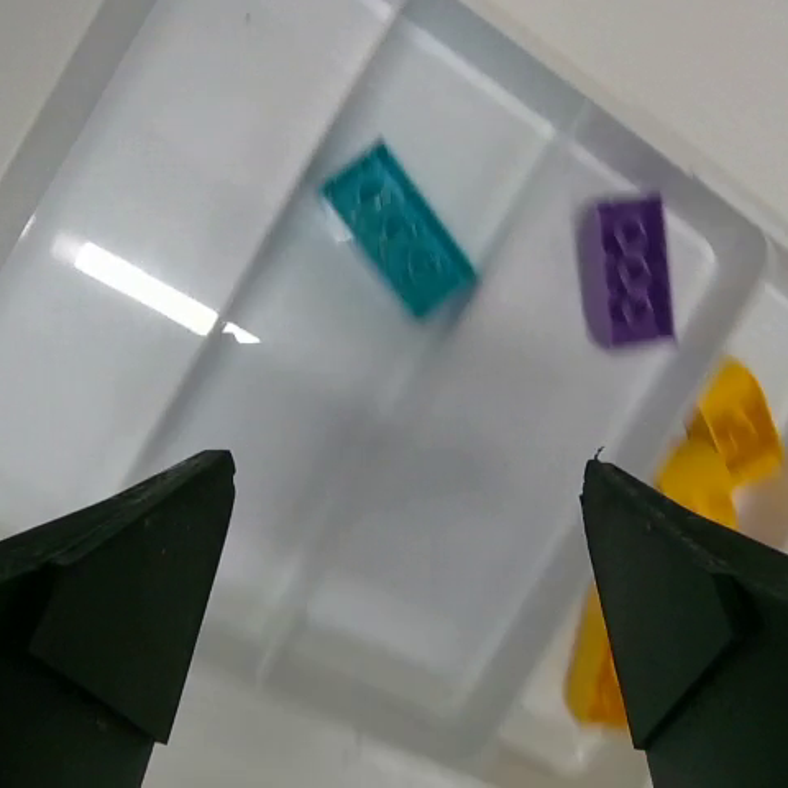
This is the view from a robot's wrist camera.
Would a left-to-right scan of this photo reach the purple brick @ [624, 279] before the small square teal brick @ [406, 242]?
No.

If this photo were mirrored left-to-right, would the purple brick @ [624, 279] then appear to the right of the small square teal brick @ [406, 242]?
No.

